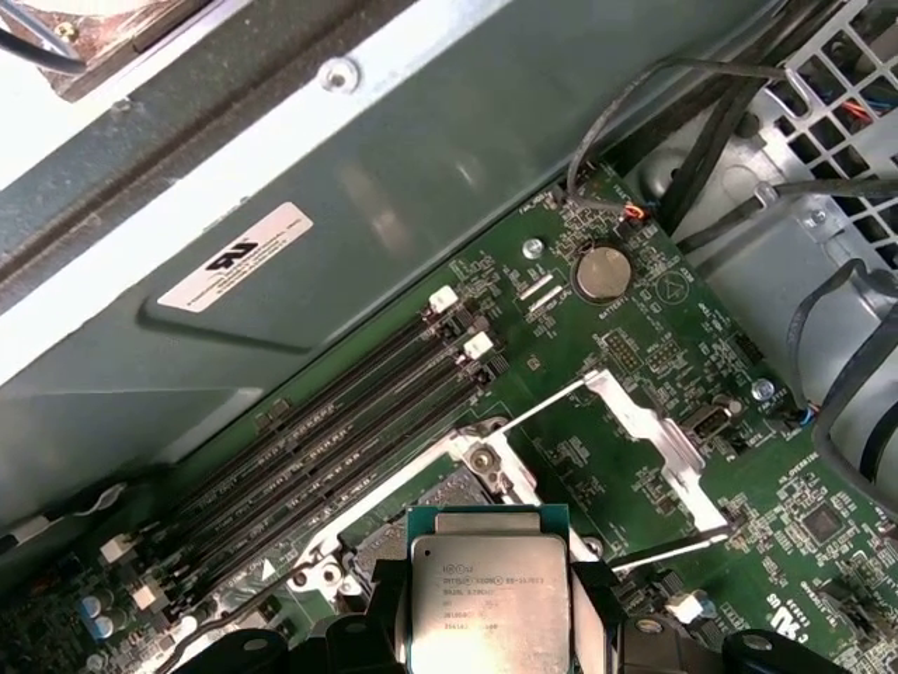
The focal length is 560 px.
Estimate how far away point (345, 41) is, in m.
0.07
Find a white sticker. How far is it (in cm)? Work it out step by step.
Location: (226, 270)
Edge pixels: (176, 308), (300, 211)
Apparent span = sqrt((300 - 176)**2 + (308 - 211)**2) = 157 px
True span ~ 3.0 cm
Depth = focal length * true span / apparent span = 560 * 3.0 / 157 = 10.7 cm
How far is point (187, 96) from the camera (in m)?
0.07
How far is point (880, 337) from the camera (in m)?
0.15
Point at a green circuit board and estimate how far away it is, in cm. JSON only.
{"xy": [668, 340], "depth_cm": 20.9}
